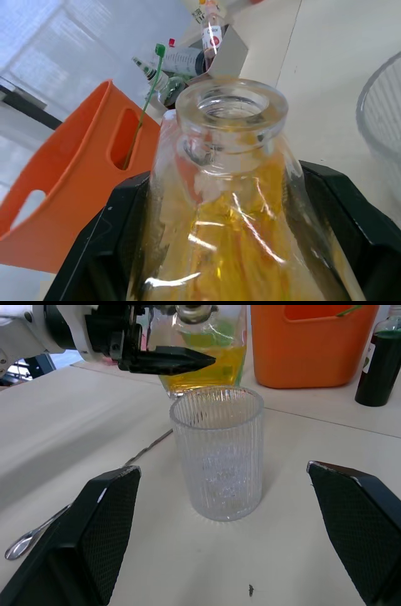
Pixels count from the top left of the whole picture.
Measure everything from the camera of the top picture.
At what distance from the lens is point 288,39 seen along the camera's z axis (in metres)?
0.35

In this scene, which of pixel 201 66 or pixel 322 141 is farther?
pixel 201 66

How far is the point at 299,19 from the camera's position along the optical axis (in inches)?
13.96

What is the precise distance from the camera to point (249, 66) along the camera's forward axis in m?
0.38

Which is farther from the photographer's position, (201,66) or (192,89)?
(201,66)

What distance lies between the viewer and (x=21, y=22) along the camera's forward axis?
22.45 inches

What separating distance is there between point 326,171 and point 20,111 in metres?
0.65

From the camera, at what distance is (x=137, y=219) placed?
2.77 inches

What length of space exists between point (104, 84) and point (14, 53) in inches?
16.86

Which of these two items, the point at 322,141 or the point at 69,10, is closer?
the point at 322,141

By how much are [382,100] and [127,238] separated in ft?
0.39

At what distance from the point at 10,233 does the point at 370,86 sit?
276mm

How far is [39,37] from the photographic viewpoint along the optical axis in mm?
593

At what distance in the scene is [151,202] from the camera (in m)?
0.08

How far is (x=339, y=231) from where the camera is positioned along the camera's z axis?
67 millimetres

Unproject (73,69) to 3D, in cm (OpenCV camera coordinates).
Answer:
(-33.2, -20.9, 63.6)

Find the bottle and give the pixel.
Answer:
(235, 187)

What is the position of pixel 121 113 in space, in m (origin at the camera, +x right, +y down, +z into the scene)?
(-0.080, -0.037, 0.250)
